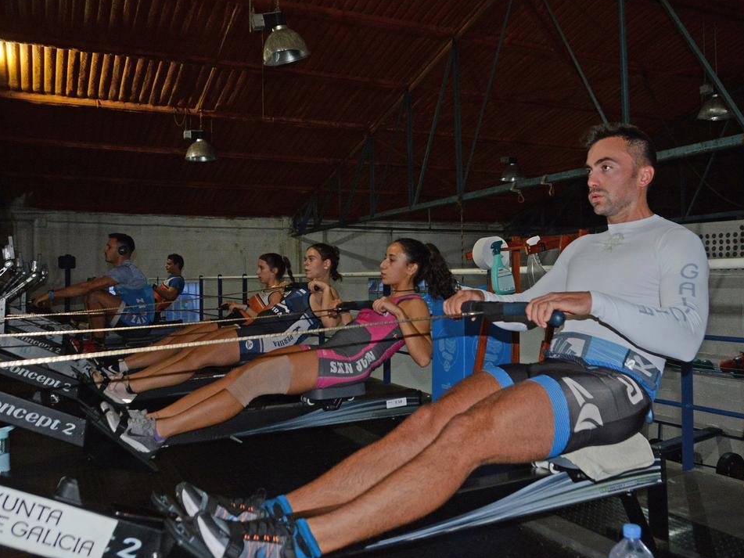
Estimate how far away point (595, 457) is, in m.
1.76
